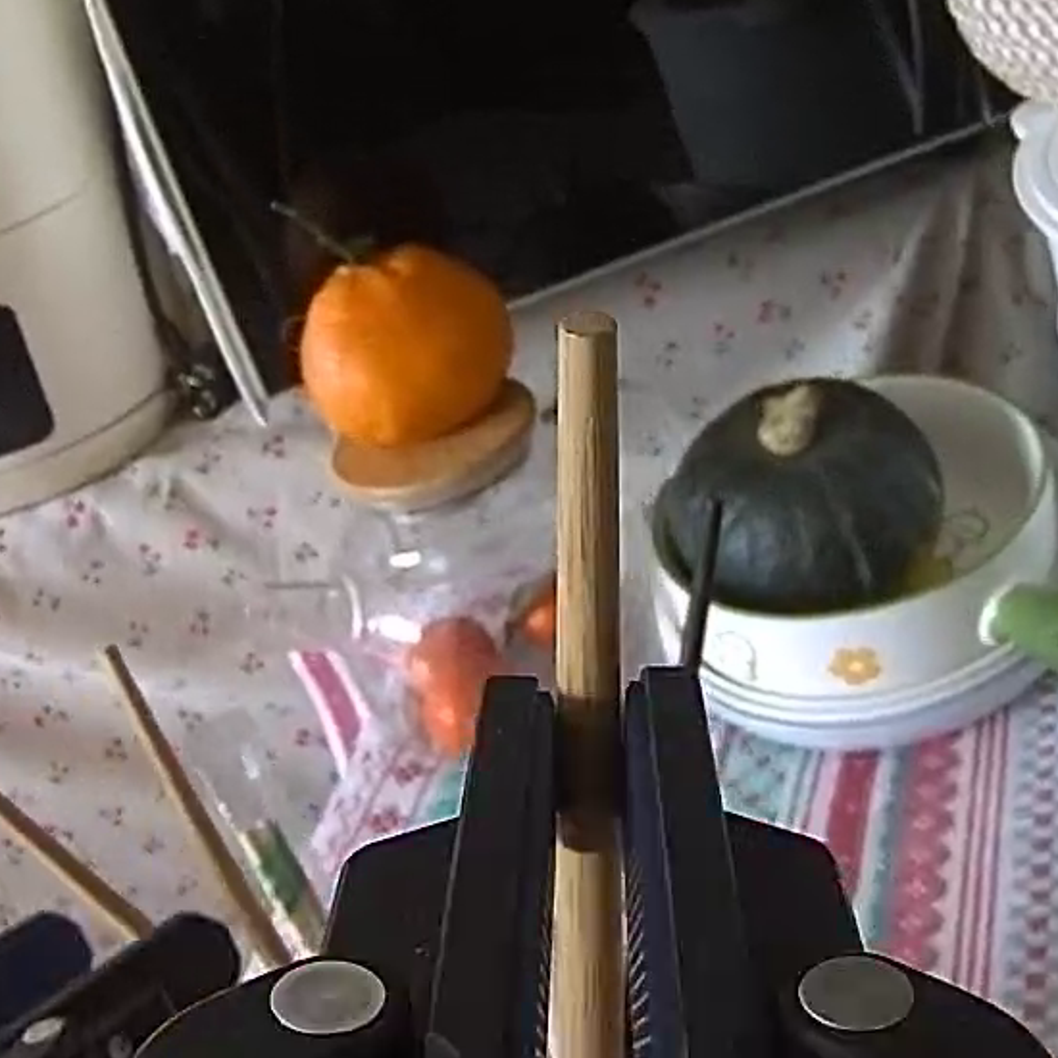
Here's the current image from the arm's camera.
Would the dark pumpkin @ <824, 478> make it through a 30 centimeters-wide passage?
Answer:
yes
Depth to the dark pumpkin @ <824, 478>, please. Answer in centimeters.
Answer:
49.8 centimeters
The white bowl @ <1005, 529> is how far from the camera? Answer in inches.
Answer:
19.7 inches
